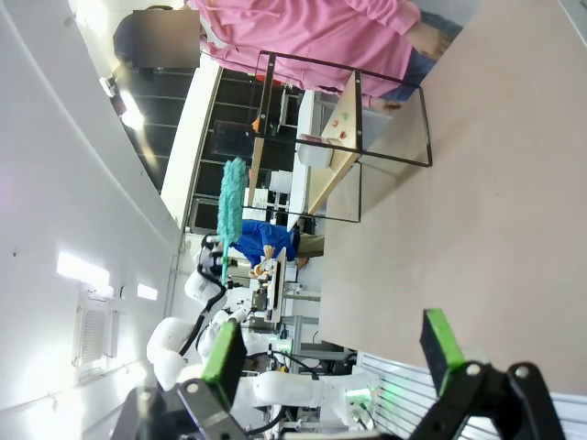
Is the spot at x=405, y=270 more in the foreground than the spot at x=73, y=277? Reply YES or NO.
=> YES
Out of the spot at x=55, y=208 and the spot at x=167, y=301, which one is the farther away?
=> spot at x=167, y=301
depth of the spot at x=84, y=205
(in m) Just the number.
=> 2.45
From where this photo was taken, how far away is the spot at x=486, y=338 (m)? Just the number.
=> 0.35
does the camera sit more than 0.6 m from the spot at x=504, y=75
Reply YES or NO.
=> NO
Straight-line distance, the spot at x=167, y=301 to the spot at x=504, y=75 (m)? Just the number.
=> 5.17
